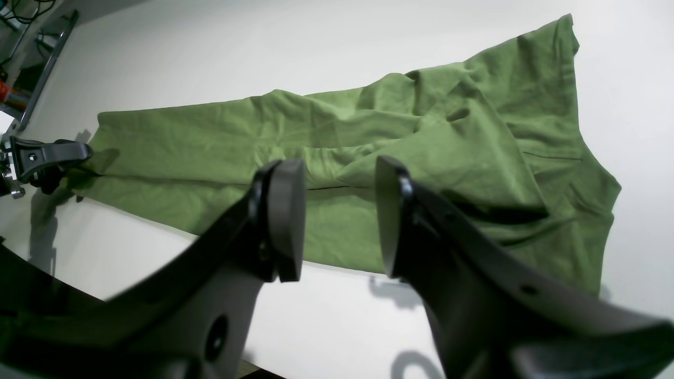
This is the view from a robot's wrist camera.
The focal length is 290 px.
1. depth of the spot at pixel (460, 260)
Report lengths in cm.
6.6 cm
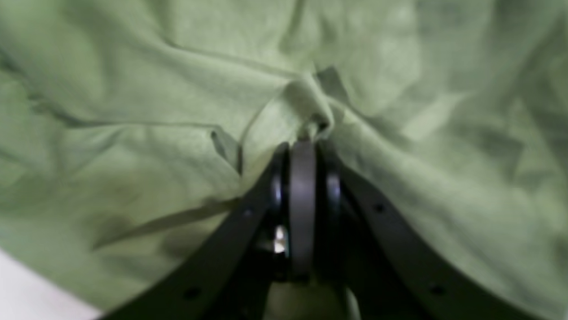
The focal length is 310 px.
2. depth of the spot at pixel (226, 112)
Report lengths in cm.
13.1 cm
